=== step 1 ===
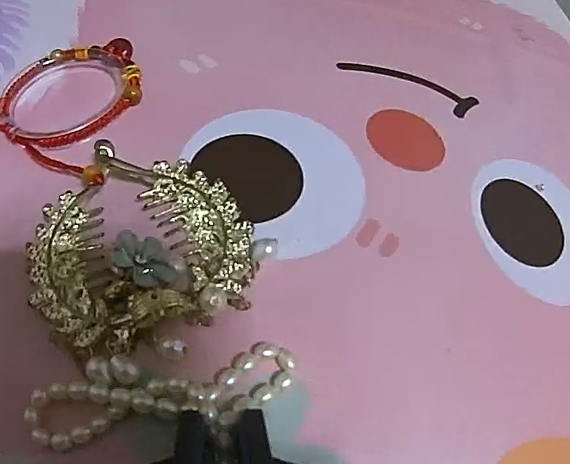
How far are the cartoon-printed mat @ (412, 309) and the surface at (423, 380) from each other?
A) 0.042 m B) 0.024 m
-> B
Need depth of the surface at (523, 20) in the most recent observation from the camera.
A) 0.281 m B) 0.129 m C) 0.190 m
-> A
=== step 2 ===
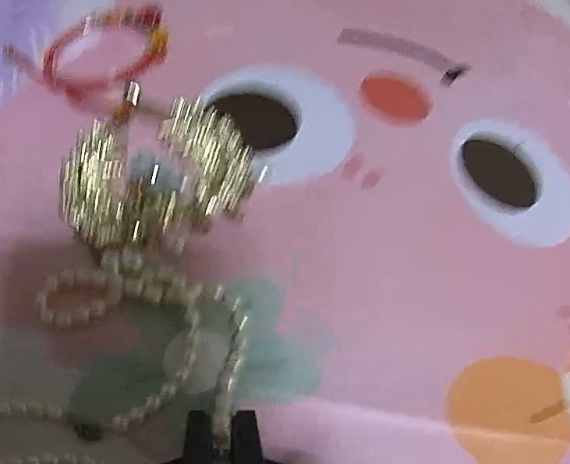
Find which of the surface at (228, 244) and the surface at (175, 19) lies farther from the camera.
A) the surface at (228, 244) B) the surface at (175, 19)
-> B
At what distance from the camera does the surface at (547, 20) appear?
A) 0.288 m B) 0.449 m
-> A
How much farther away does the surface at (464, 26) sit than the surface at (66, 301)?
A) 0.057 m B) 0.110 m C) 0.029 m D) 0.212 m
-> B
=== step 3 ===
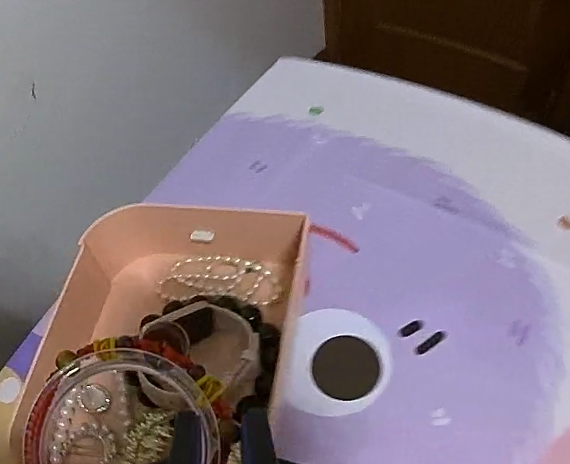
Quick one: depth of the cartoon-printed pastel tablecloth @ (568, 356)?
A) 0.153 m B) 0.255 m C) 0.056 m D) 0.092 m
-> B
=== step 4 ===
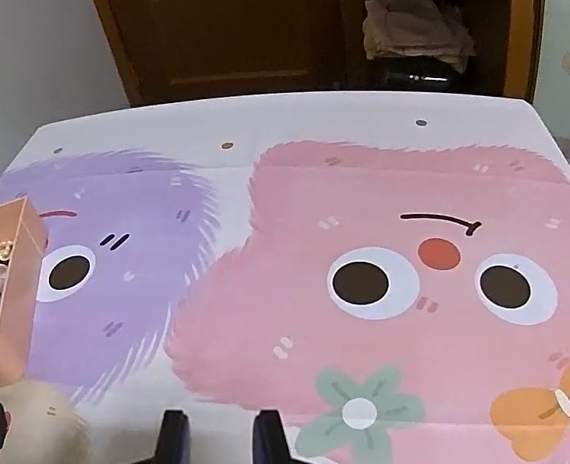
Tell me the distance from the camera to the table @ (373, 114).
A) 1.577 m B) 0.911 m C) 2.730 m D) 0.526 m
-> D
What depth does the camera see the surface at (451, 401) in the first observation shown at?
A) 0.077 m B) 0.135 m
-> B
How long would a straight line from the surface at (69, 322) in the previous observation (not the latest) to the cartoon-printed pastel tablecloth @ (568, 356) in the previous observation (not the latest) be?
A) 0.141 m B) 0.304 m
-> B
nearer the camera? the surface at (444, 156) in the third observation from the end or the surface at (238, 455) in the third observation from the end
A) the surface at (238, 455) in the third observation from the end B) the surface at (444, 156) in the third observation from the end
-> A
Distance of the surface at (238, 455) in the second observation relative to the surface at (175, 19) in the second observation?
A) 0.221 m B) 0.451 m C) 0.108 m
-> A
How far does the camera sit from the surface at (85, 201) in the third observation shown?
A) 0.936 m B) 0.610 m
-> A
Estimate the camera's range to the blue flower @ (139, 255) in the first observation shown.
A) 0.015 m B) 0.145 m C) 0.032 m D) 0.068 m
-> B
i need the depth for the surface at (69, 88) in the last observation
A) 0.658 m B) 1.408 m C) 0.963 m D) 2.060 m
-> B
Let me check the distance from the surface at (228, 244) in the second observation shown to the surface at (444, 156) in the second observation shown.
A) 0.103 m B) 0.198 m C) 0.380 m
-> A
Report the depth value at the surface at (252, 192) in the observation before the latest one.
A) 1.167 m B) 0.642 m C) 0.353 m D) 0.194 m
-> C
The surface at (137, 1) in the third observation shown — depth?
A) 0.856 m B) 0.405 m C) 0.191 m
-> A
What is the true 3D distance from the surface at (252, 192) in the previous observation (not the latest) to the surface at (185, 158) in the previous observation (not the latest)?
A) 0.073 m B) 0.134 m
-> A
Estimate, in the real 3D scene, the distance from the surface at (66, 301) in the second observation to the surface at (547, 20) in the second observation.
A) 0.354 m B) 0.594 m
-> A
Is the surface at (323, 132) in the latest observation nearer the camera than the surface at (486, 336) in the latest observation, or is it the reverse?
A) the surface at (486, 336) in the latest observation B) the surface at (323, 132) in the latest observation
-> A
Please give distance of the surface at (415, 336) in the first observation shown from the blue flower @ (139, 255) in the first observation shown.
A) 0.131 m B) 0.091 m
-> B
